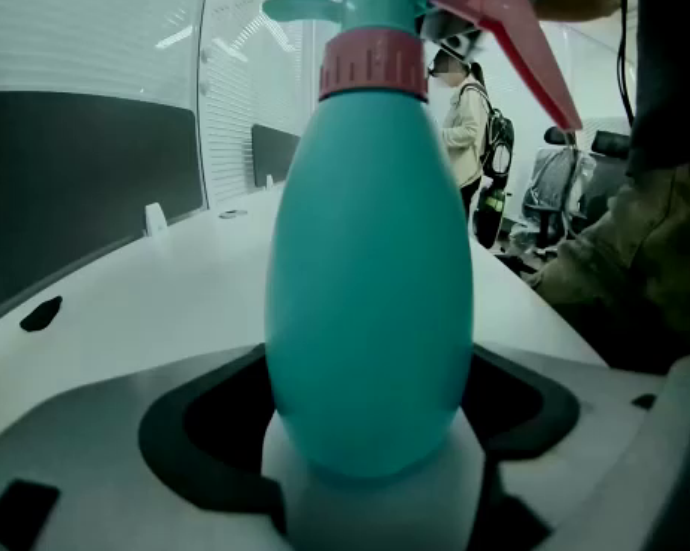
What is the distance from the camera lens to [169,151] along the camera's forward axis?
0.362 m

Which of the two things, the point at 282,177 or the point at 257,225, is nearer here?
the point at 257,225

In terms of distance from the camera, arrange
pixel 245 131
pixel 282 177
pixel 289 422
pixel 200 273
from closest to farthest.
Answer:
pixel 289 422 → pixel 200 273 → pixel 245 131 → pixel 282 177

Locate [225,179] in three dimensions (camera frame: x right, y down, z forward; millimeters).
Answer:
(-374, -282, 614)

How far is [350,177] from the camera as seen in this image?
60mm

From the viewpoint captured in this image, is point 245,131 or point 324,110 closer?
point 324,110

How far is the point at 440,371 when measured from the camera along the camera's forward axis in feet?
0.225

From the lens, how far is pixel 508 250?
1285 millimetres

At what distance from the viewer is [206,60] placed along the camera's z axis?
0.385 m

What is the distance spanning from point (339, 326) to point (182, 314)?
0.569 feet

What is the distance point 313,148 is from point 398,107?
0.101 ft

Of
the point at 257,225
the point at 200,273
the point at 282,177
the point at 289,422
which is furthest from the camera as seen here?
the point at 282,177

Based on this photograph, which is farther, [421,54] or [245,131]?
[245,131]

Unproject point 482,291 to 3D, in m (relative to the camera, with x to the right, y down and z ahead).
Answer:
(0.122, 0.018, 0.182)

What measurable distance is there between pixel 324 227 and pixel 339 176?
1.6 centimetres

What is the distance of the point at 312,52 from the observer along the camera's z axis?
97.4 cm

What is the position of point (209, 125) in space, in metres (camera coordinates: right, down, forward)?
(-0.384, -0.391, 0.486)

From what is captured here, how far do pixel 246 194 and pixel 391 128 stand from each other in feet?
2.646

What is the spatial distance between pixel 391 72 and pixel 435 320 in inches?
3.18

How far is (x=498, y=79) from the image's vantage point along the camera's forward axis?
127.2 cm

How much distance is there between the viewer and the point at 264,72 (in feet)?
2.134

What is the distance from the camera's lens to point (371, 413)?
0.224 feet

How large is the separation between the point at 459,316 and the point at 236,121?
82.8 cm
